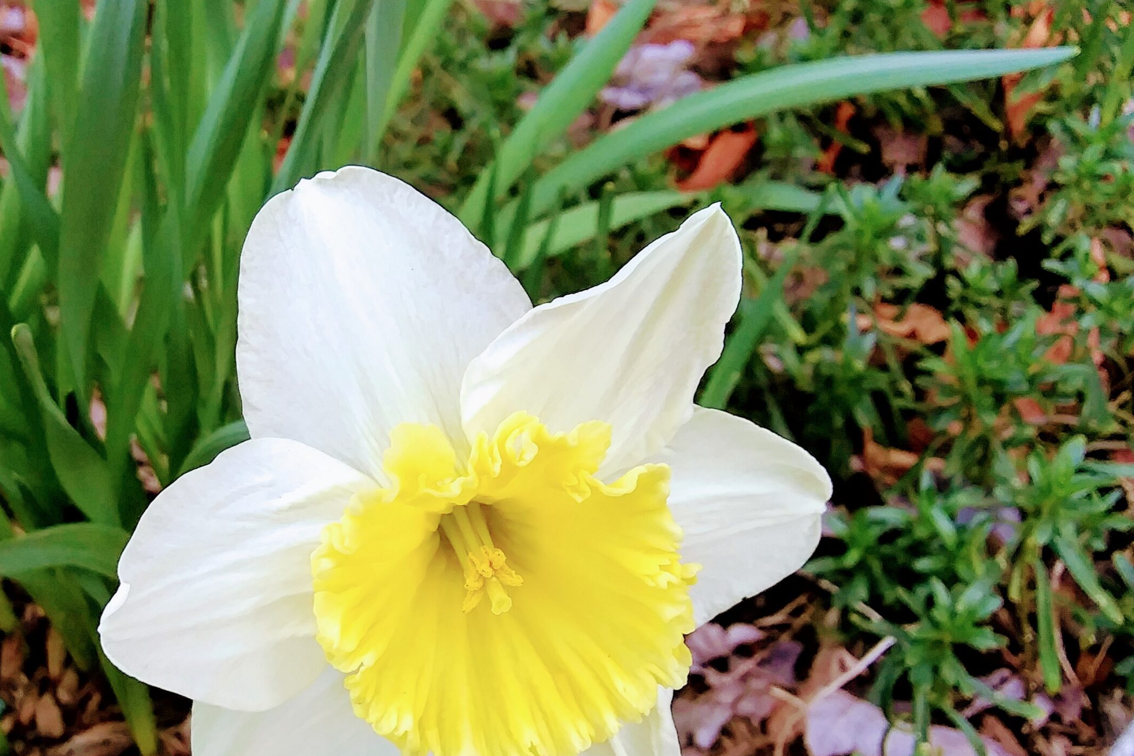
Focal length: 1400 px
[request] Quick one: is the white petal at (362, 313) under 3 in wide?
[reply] yep
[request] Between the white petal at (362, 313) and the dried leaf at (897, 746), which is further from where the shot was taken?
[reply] the dried leaf
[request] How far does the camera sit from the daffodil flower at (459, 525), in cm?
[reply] The daffodil flower at (459, 525) sits about 19 cm away.
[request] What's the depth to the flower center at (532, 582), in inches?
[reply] It's roughly 8 in from the lens.
